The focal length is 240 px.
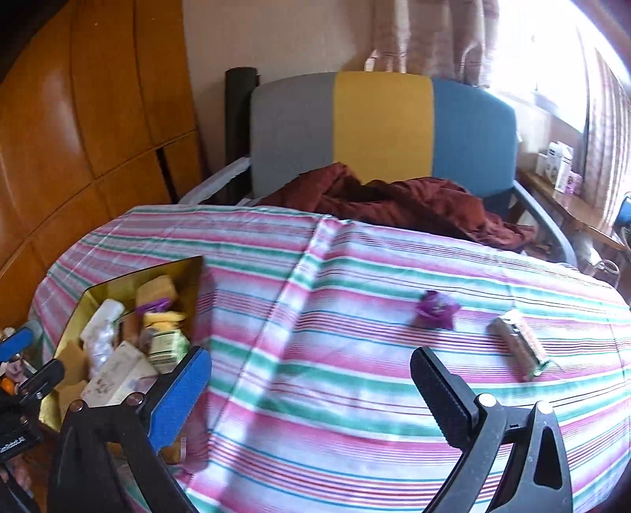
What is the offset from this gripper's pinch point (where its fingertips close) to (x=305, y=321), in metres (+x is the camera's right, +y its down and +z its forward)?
(-0.007, 0.020, 0.167)

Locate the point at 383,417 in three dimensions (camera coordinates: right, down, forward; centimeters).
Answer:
(7.0, 13.6, 19.6)

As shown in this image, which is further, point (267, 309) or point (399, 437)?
point (267, 309)

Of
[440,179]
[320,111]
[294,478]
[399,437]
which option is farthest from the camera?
[320,111]

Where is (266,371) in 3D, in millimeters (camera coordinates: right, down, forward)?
(-49, 106, 251)

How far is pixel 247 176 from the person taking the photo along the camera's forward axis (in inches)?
40.09

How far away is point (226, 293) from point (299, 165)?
2.492 ft

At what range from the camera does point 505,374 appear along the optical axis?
20.4cm

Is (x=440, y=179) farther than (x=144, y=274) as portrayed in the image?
Yes

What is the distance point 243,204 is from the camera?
1.034 metres

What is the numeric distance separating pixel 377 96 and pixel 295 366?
0.919 m

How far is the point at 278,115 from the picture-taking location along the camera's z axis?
2.761 feet

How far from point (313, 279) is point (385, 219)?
254 millimetres

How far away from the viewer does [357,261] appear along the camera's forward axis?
0.365 meters

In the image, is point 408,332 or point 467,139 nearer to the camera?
point 408,332

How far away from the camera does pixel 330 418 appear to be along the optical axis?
201 millimetres

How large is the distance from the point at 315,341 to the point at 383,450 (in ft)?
0.468

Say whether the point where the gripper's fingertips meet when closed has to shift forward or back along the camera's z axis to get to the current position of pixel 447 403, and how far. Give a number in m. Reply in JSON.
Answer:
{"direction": "back", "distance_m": 0.061}

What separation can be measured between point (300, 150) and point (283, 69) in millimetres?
528

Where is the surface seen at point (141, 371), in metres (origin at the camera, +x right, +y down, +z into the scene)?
(-0.179, 0.102, 0.196)

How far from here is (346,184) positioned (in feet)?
1.893

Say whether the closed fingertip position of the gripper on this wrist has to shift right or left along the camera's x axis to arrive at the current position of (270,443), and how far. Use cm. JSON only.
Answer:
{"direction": "left", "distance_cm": 3.9}

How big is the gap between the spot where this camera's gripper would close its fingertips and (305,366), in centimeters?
13.1

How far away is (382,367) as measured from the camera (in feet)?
0.778

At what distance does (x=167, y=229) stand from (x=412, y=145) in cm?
84.3

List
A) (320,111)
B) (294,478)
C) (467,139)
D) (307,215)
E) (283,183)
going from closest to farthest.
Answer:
(294,478) < (307,215) < (467,139) < (320,111) < (283,183)

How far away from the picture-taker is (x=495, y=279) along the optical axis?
31.5 centimetres
